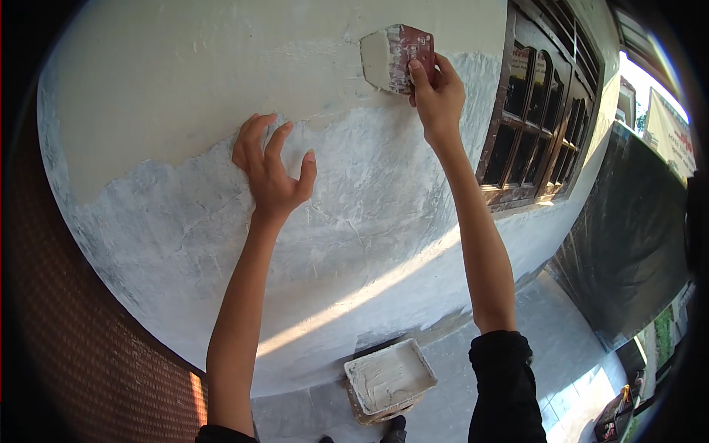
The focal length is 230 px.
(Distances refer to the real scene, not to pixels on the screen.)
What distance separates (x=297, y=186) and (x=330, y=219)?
5.34 inches

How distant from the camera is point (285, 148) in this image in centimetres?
29.0

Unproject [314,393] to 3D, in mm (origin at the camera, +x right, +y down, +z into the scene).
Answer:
(-250, 1041, 1126)

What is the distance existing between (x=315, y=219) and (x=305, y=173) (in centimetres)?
13.3

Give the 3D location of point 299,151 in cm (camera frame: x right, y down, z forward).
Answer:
(-7.6, -10.5, 29.8)

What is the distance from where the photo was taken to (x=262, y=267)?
0.278m

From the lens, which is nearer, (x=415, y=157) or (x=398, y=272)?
(x=415, y=157)

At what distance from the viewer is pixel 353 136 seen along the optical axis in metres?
0.314

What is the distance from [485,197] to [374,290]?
42.2 cm

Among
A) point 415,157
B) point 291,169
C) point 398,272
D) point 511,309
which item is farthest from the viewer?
point 398,272

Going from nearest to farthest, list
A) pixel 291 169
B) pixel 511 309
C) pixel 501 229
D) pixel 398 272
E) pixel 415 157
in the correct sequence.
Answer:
pixel 511 309
pixel 291 169
pixel 415 157
pixel 398 272
pixel 501 229

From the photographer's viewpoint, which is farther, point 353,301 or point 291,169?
point 353,301

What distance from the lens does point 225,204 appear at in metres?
0.303

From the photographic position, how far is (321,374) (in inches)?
42.21

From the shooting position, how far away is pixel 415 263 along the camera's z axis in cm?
58.8

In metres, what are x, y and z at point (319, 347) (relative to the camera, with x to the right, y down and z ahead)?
(-0.132, 0.451, 0.760)

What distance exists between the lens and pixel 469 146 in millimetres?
405

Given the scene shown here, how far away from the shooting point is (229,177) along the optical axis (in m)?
0.282

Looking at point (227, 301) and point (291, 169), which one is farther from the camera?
point (291, 169)

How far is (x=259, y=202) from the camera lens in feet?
0.960

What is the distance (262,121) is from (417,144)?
255 millimetres

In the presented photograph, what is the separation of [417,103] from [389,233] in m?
0.291

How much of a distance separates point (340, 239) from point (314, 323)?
13.30 inches
